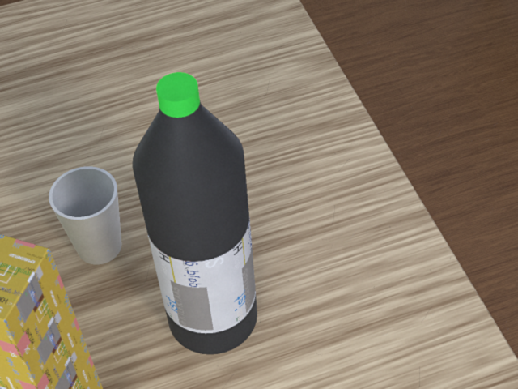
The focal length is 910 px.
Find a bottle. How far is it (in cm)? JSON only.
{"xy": [197, 220], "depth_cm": 70.3}
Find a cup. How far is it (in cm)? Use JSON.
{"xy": [85, 200], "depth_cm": 93.0}
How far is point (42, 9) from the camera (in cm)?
119.8
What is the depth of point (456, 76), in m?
2.217
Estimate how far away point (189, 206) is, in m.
0.689
